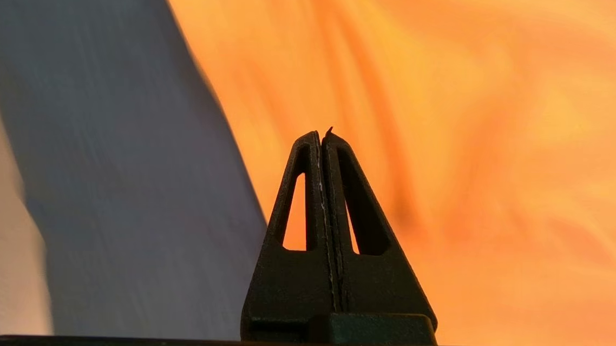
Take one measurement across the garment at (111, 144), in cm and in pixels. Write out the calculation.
Real size ~ 11.3 cm
Endpoints: (19, 169), (222, 114)
Apparent size = sqrt((222 - 19)**2 + (169 - 114)**2) = 210 px
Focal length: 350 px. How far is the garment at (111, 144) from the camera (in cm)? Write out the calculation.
Depth = focal length * real size / apparent size = 350 * 11.3 / 210 = 18.8 cm
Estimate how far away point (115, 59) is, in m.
0.185
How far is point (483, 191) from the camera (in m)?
0.179
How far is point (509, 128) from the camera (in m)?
0.174
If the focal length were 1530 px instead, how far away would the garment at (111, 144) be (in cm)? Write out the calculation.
Depth = focal length * real size / apparent size = 1530 * 11.3 / 210 = 82.3 cm
